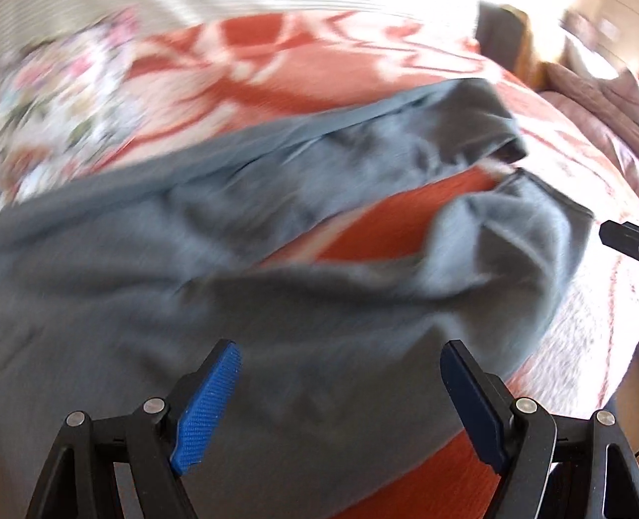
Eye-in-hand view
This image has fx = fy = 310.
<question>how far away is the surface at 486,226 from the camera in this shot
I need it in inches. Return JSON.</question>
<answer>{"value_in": 8.6}</answer>
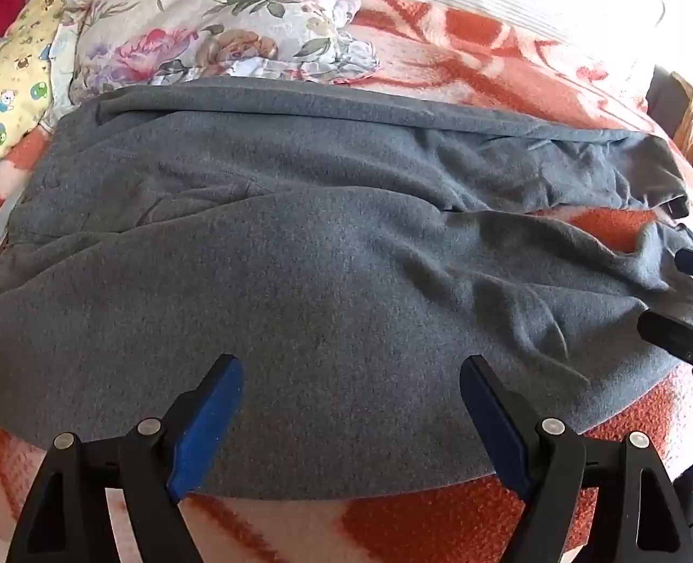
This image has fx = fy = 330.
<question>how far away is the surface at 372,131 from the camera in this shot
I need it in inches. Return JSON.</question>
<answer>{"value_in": 11.0}</answer>
